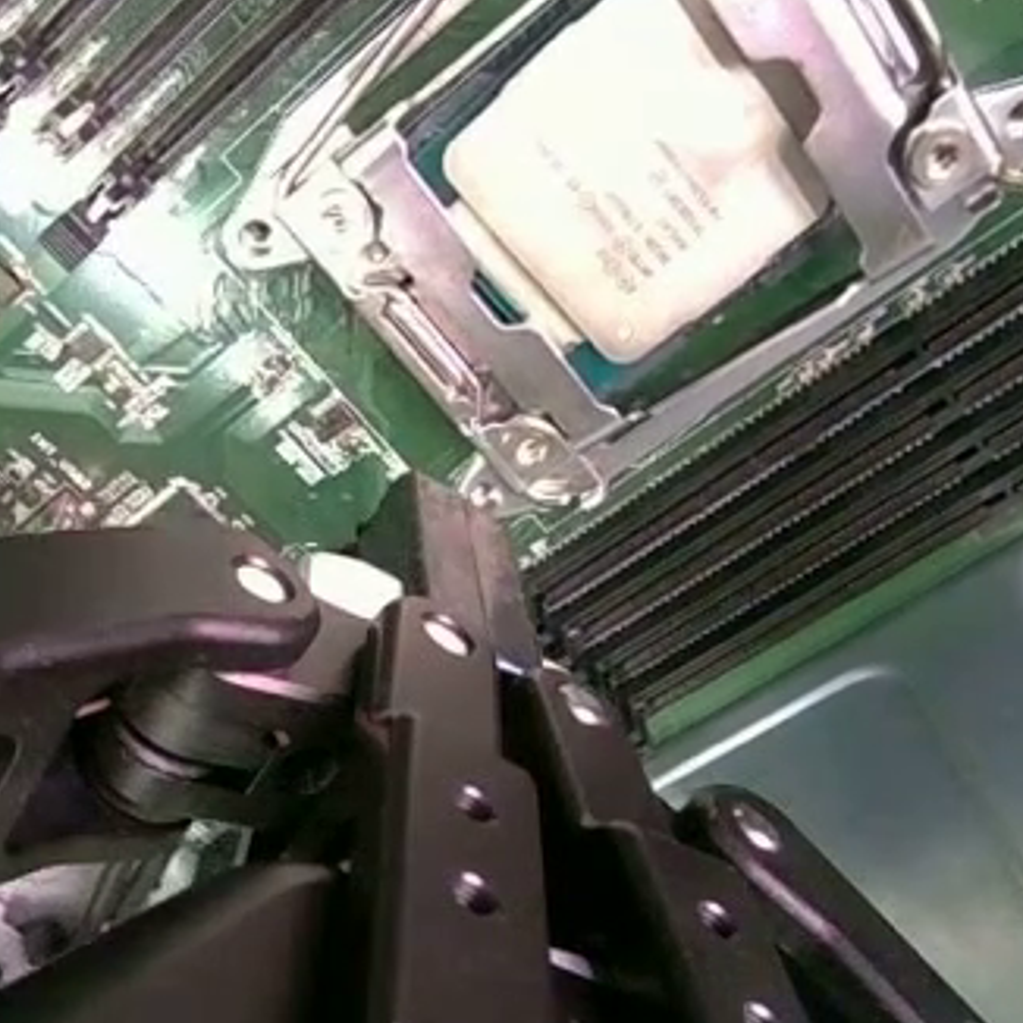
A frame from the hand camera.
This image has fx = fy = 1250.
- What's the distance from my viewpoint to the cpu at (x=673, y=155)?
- 17 centimetres
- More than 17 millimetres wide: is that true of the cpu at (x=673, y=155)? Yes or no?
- yes
